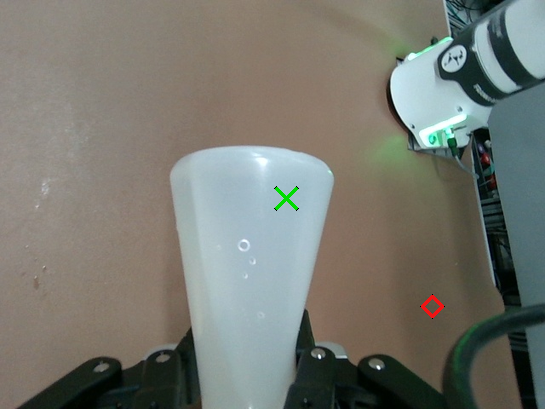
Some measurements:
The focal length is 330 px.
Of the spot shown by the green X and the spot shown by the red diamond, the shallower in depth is the spot shown by the green X.
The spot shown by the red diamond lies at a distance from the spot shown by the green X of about 513 mm.
